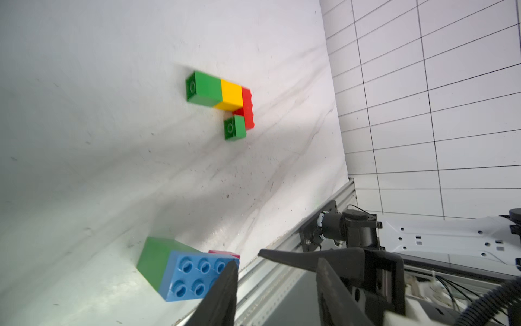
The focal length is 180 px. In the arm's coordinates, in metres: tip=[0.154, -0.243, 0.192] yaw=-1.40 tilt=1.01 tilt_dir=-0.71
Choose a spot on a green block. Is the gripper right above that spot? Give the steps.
Green block: at (156, 261)
Spot straight below the gripper: (147, 222)
Error right in the image ~ -0.003 m
Error up in the image ~ -0.029 m
Image right, in the arm's axes = (cos(yaw), sin(yaw)) = (cos(-1.40), sin(-1.40)) = (0.170, -0.985)
Image up, in the arm's axes = (-sin(yaw), cos(yaw)) = (0.985, 0.170)
Move = error right * image right + error up * image up = -0.003 * (0.170, -0.985) + (-0.029) * (0.985, 0.170) = (-0.029, -0.002) m
Goal = tip + move = (0.154, -0.243) + (-0.029, -0.002) = (0.125, -0.245) m
Length of the move = sqrt((-0.029)**2 + (-0.002)**2) = 0.029 m
Lined up (within 0.02 m)? 0.029 >= 0.02, so no
